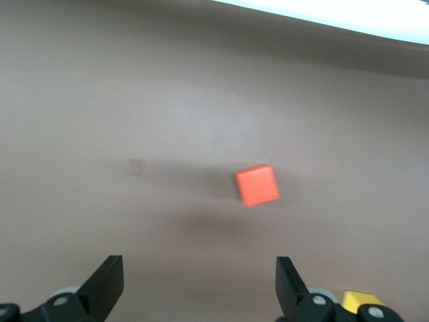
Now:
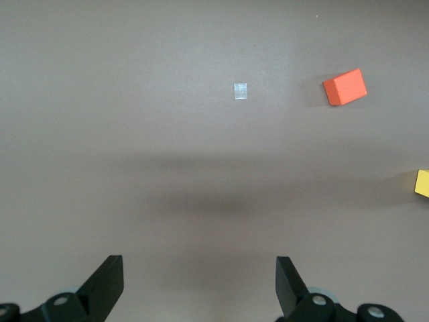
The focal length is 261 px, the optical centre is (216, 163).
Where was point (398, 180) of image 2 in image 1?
hidden
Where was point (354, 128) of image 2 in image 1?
[270, 229]
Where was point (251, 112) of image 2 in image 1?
[148, 194]
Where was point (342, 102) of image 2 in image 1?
[252, 202]
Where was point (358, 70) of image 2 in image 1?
[270, 167]
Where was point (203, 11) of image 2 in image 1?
[103, 72]
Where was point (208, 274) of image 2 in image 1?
out of view
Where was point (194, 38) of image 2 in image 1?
[89, 101]
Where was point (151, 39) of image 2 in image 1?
[39, 94]
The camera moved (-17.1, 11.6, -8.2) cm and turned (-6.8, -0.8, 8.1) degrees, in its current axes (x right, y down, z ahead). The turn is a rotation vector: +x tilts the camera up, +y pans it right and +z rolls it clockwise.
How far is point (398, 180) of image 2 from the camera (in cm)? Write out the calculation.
Match in image 1: hidden, so can't triangulate
Estimated depth ~ 54.6 cm
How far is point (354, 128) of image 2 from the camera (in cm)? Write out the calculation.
Match in image 1: (270, 229)
Lens distortion: small
With the camera's turn undone = (270, 229) rotated by (6.8, 0.8, -8.1) degrees = (279, 189)
Disparity in x = 279 - 354 = -75 px
Pixels from centre = 279 - 216 = 63 px
Depth = (focal length * move right - pixels from centre * move ahead) / disparity = (261 * (-17.1) - 63 * (-8.2)) / (-75) = (-4463.1 - (-516.6)) / (-75) = -3946.5 / (-75) = 52.6 cm
